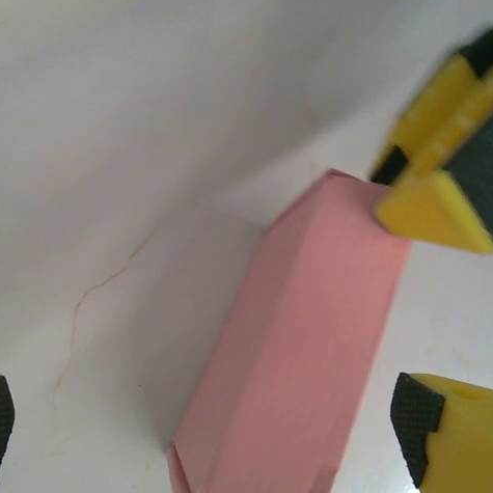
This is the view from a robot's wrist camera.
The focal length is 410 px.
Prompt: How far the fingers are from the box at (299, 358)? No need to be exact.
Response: About 7 centimeters.

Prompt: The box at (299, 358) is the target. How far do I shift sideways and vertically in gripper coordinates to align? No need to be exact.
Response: 4 centimeters to the right, 3 centimeters down.

